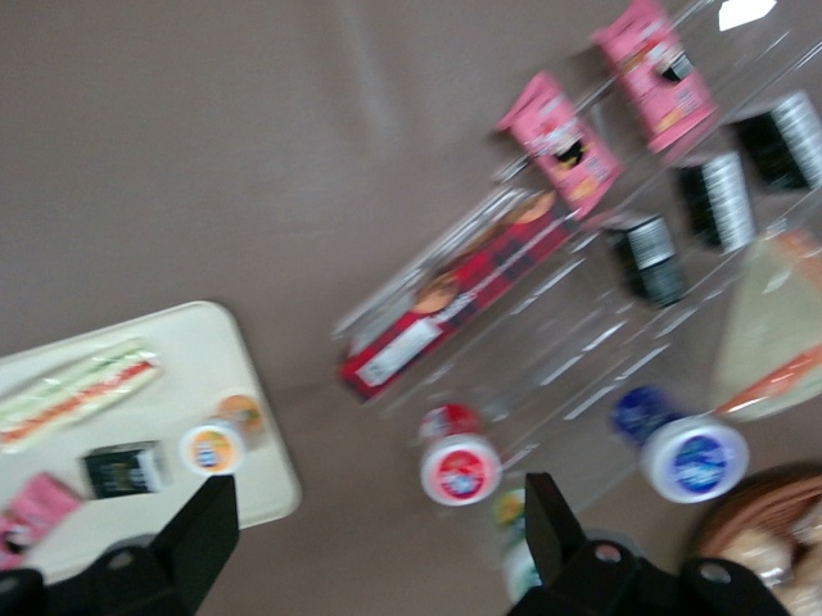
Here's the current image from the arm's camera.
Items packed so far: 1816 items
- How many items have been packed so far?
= So far, 1816 items have been packed.
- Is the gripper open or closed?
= It is open.
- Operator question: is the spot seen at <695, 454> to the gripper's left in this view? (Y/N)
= N.
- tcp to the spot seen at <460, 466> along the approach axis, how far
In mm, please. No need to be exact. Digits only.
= 216
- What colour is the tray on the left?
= The tray on the left is white.
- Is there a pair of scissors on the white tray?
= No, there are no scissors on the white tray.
